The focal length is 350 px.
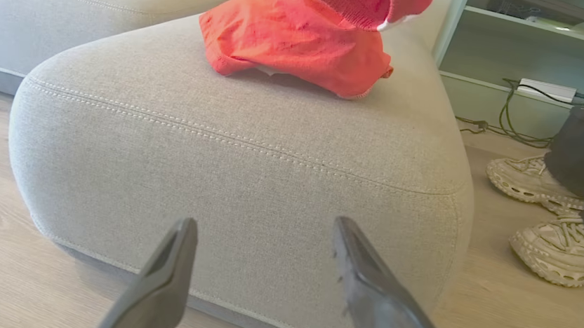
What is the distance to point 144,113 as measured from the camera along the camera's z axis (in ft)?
1.18

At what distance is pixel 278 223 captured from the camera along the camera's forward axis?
34.7 cm

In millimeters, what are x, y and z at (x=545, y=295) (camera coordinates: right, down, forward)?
(541, 282, 730)

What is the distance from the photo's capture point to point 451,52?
1529 mm

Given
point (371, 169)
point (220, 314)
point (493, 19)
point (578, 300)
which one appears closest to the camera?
point (371, 169)

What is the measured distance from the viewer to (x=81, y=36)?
79.1cm

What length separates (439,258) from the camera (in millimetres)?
343

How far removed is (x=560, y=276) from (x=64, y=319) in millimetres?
967

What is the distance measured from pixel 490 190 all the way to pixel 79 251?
1095mm

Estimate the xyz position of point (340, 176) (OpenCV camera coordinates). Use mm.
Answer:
(45, 13, 329)

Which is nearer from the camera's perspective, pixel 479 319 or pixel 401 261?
pixel 401 261

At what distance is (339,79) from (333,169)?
106mm

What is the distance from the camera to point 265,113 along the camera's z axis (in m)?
0.36

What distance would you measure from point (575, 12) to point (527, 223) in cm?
88.3

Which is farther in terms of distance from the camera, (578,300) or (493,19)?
(493,19)

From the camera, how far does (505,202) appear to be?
1029 mm

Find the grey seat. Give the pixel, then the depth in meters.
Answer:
(248, 154), 0.340 meters

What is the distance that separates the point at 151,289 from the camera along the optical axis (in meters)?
0.07
